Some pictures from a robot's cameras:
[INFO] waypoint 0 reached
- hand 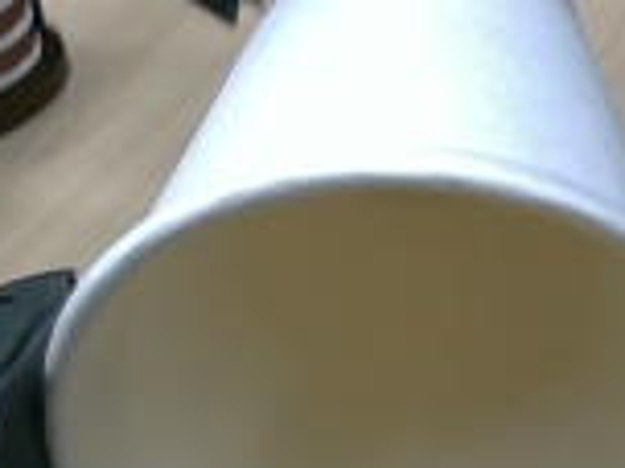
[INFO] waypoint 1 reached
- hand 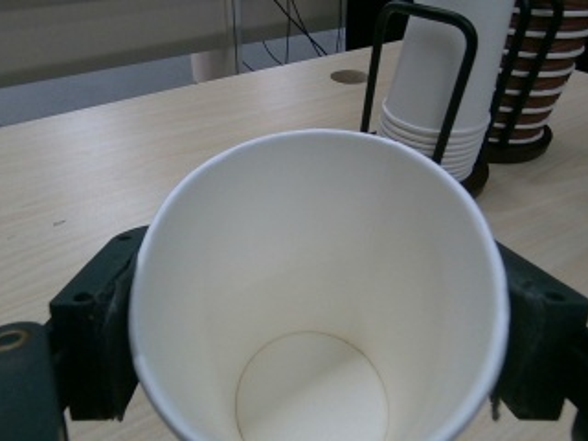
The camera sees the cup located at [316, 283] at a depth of 0.13m.
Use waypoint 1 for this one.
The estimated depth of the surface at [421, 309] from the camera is 0.10m.
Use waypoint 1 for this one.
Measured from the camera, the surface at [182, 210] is 0.08m away.
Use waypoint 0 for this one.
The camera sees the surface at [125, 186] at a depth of 0.31m.
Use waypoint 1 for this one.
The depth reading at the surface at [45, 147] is 0.36m.
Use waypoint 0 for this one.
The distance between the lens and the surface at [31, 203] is 0.31m.
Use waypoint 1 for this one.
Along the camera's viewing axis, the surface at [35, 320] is 0.21m out.
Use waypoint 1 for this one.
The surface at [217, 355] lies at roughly 0.11m from the camera.
